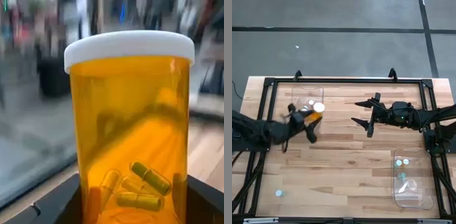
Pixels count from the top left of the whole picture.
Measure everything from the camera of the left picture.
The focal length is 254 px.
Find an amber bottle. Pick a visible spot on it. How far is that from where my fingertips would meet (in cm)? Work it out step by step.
Where the fingertips would meet: at (134, 186), depth: about 11.0 cm
Amber bottle: at (132, 140), depth: about 8.5 cm
Ahead = object depth - fingertip depth = 8.5 - 11.0 = -2.5 cm
Right of the fingertips: about -0.3 cm
Down from the fingertips: about -2.0 cm
Total distance = sqrt(ahead^2 + right^2 + down^2) = sqrt((-2.5)^2 + (-0.3)^2 + (-2.0)^2) = 3.2 cm
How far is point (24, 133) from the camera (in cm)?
268.8
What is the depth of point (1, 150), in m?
2.377
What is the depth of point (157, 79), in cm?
8.3
